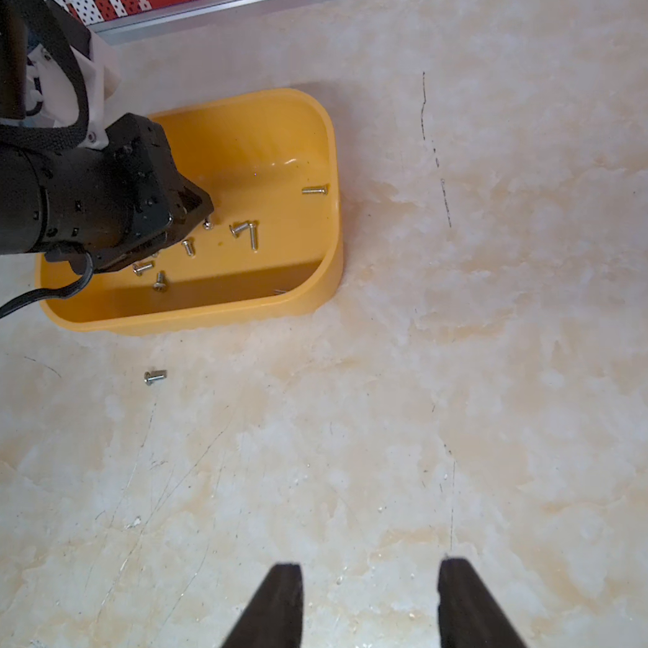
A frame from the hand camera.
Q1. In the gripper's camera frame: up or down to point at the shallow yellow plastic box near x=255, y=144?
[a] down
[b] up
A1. b

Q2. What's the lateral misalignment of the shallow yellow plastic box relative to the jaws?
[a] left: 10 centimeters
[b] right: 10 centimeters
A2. a

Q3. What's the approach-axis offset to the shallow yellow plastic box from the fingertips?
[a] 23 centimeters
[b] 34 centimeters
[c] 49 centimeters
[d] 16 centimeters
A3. b

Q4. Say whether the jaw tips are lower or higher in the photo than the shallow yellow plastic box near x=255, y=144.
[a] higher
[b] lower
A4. b

